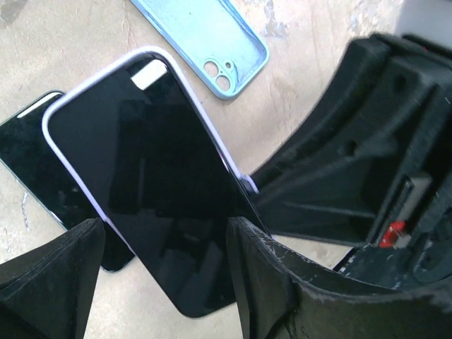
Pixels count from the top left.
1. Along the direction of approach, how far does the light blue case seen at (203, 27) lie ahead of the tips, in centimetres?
21.5
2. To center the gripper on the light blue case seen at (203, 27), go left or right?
right
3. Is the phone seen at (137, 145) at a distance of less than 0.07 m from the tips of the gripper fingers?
Yep.
